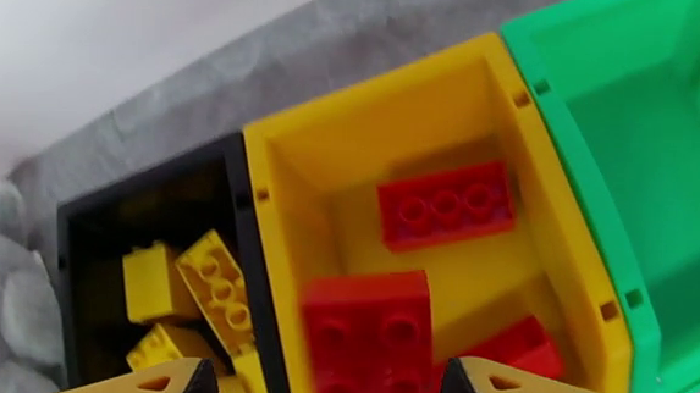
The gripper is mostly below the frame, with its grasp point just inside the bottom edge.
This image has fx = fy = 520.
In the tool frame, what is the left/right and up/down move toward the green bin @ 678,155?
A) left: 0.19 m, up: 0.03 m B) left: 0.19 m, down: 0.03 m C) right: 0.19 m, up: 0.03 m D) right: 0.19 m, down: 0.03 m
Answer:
D
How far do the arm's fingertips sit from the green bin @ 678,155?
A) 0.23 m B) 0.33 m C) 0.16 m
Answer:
A
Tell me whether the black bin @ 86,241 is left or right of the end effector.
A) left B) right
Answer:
A
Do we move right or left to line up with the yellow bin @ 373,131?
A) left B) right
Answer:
B
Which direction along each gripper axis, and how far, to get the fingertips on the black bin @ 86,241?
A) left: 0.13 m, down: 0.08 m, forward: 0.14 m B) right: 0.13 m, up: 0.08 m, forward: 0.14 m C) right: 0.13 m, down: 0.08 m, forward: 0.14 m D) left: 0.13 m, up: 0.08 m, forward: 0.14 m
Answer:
A
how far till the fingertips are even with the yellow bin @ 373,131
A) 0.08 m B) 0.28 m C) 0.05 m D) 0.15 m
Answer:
D
